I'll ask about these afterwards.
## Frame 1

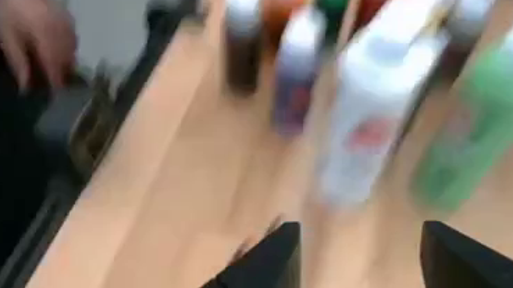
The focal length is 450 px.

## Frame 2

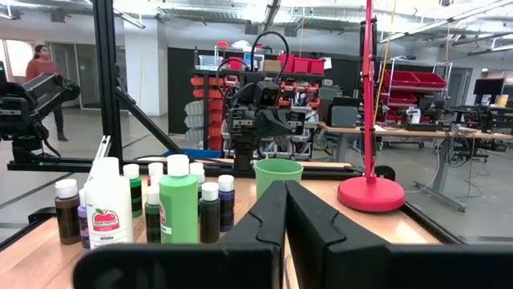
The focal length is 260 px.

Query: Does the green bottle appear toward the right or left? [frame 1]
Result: right
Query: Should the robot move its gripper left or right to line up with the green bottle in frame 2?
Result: left
